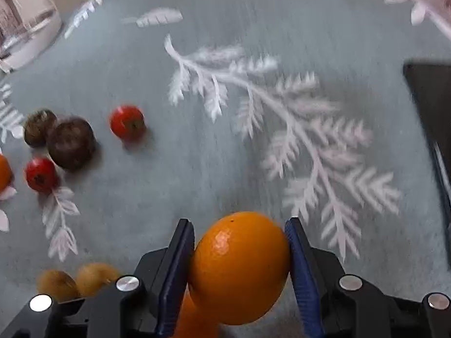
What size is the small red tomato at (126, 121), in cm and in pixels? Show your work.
Physical size ~ 2.8 cm
Endpoints: (123, 105), (131, 141)
Apparent size = sqrt((131 - 123)**2 + (141 - 105)**2) = 37 px
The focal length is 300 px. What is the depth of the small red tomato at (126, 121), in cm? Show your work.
Depth = focal length * physical size / apparent size = 300 * 2.8 / 37 = 22.7 cm
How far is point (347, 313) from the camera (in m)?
0.066
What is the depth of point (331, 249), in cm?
14.3
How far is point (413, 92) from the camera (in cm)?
19.0
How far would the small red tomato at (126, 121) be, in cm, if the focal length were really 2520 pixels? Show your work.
Depth = focal length * physical size / apparent size = 2520 * 2.8 / 37 = 190.7 cm
